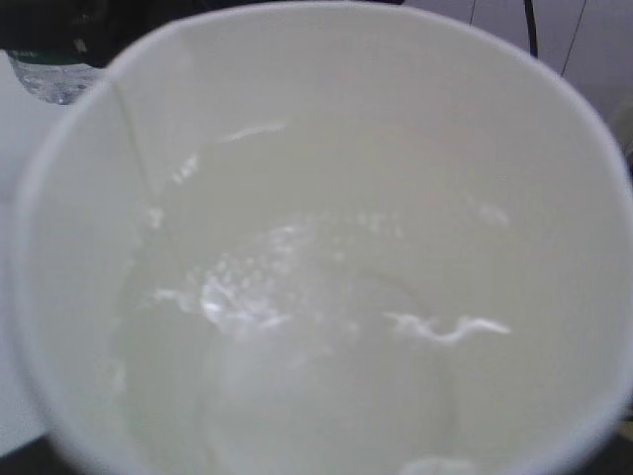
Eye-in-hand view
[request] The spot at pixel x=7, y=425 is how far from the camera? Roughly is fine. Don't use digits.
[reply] twenty-one centimetres
